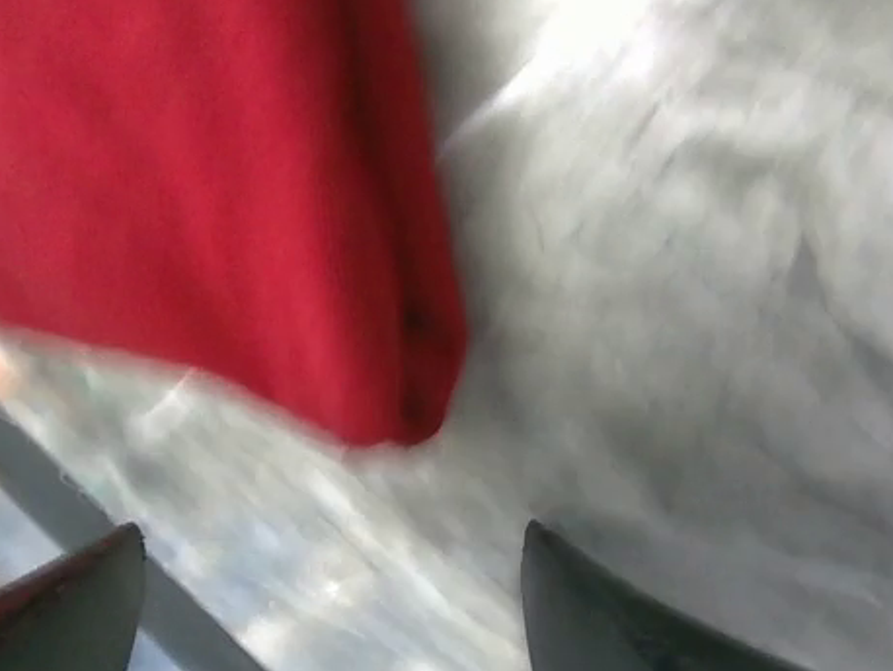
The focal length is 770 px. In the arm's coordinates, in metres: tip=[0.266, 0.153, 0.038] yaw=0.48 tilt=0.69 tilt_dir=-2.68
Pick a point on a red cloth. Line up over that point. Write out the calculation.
Red cloth: at (260, 151)
Spot straight below the gripper: (414, 461)
Error right in the picture ~ -0.017 m
Error up in the picture ~ 0.071 m
Picture right, in the arm's axes = (cos(yaw), sin(yaw)) = (cos(0.48), sin(0.48)) = (0.887, 0.462)
Picture up, in the arm's axes = (-sin(yaw), cos(yaw)) = (-0.462, 0.887)
Move = error right * picture right + error up * picture up = -0.017 * (0.887, 0.462) + 0.071 * (-0.462, 0.887) = (-0.048, 0.055) m
New position = tip + move = (0.266, 0.153) + (-0.048, 0.055) = (0.218, 0.208) m
Distance to move = sqrt((-0.048)**2 + 0.055**2) = 0.073 m
Lined up already (within 0.02 m)? 0.073 >= 0.02, so no
